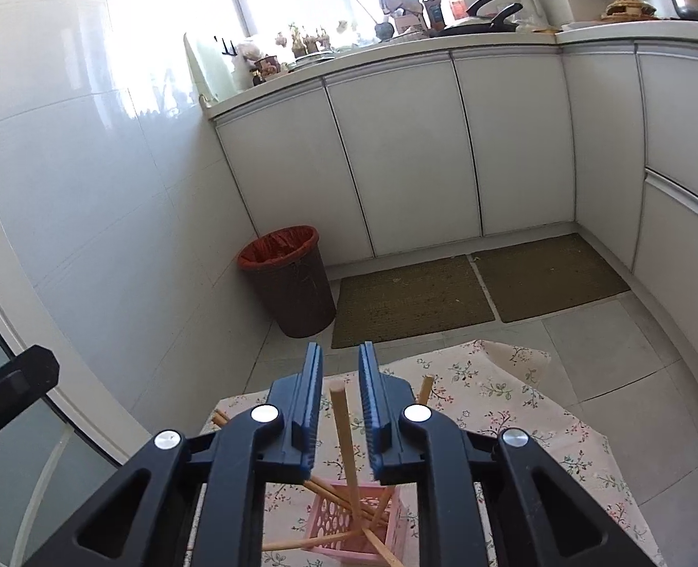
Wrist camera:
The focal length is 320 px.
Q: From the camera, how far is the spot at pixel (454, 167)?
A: 93.5 centimeters
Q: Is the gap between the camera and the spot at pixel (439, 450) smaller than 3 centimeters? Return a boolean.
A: false
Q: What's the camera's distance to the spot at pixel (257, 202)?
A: 106.5 centimeters
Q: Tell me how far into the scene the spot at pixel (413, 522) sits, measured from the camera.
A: 27.4 centimeters
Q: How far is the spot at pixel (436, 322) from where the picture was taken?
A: 91.4 centimeters
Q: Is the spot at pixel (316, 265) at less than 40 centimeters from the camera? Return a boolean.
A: false
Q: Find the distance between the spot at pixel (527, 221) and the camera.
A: 101.5 centimeters
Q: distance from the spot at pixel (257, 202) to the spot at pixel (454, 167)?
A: 68.1 centimeters
